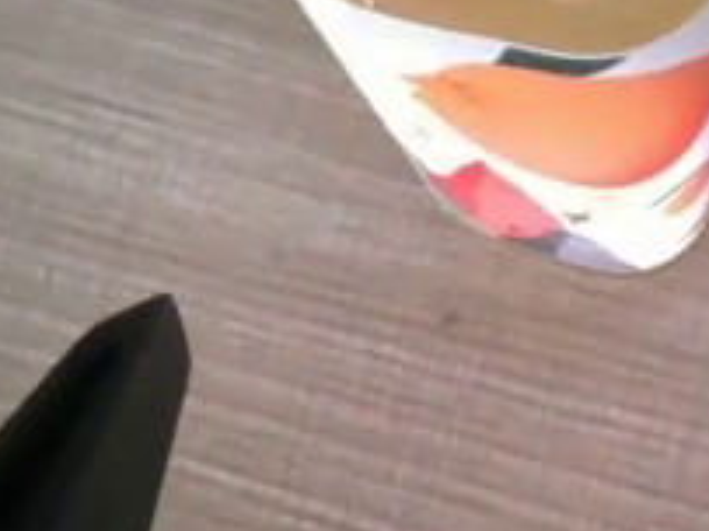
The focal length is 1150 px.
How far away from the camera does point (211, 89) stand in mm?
267

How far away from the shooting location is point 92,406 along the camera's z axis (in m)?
0.112

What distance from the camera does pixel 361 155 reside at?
0.254 m

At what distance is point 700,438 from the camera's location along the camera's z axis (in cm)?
22.2

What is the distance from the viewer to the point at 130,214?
0.264m

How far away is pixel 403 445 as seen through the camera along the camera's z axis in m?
0.236

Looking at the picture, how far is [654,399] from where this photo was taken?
0.743 feet

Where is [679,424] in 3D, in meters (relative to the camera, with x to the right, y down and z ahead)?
(0.067, 0.032, 0.224)

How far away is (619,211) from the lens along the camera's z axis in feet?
0.621

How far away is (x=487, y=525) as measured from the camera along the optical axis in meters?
0.228

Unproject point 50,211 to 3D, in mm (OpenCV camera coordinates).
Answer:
(-66, -11, 269)

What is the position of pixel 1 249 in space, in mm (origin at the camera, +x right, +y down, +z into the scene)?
(-77, -3, 269)
